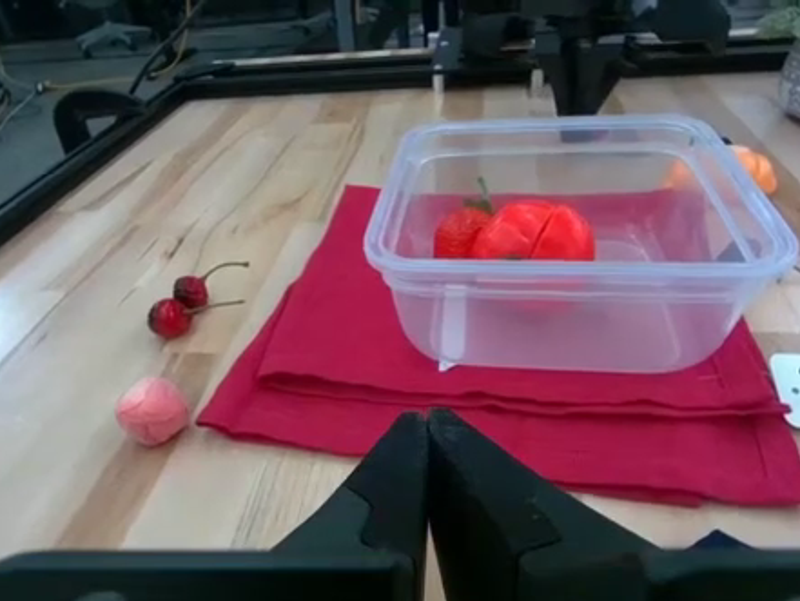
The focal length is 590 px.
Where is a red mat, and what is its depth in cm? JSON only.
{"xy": [323, 371], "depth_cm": 29.2}
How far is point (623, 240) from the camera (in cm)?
37.6
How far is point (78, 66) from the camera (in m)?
4.732
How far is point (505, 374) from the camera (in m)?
0.283
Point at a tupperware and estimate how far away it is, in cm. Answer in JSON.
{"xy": [577, 318], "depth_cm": 25.4}
